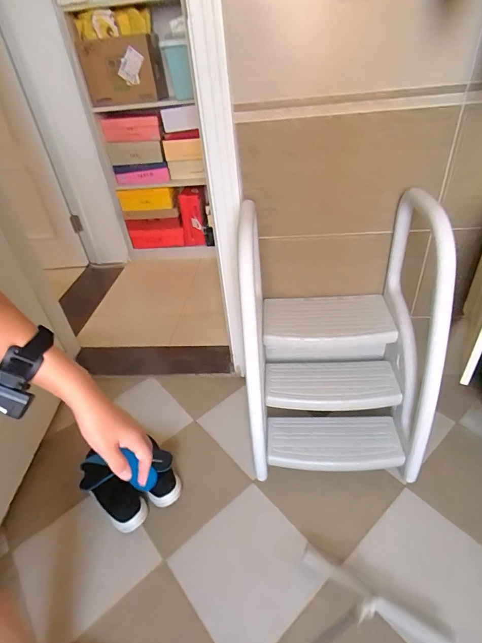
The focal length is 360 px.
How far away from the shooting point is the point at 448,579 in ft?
2.617

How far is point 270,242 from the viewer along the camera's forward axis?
3.390 ft

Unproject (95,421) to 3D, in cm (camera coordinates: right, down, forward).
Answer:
(-17.2, 11.8, 42.5)

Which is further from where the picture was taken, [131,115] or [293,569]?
[131,115]

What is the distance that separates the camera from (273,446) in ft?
3.250

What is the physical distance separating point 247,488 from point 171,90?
5.817 ft

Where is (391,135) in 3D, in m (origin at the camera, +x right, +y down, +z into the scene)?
(0.347, -0.428, 0.830)

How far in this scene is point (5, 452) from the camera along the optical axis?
793mm

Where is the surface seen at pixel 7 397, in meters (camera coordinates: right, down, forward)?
(-0.261, 0.085, 0.404)

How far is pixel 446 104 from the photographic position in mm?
746

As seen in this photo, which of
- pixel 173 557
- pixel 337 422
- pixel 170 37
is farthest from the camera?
pixel 170 37

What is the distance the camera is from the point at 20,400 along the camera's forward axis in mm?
409

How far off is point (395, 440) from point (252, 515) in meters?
0.430

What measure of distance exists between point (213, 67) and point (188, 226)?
1228 mm

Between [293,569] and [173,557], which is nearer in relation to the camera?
[293,569]

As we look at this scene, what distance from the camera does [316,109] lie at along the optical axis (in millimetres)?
801

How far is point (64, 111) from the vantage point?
69.06 inches

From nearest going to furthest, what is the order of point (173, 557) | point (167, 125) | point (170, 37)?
point (173, 557), point (170, 37), point (167, 125)

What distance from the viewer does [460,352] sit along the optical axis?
116.2 centimetres

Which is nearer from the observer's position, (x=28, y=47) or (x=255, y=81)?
(x=255, y=81)

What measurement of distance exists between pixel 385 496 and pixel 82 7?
2154 millimetres

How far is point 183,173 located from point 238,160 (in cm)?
107.3

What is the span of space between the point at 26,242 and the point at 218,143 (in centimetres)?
144.1
